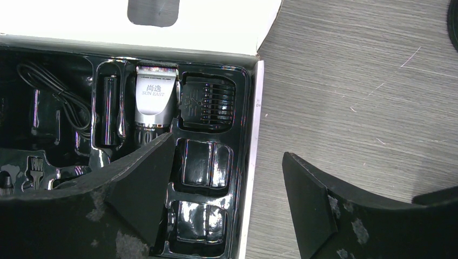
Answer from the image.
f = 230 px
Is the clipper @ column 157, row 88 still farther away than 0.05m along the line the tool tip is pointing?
Yes
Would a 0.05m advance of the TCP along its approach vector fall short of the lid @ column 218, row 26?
Yes
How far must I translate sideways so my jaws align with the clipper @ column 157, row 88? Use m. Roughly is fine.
Left by 0.07m
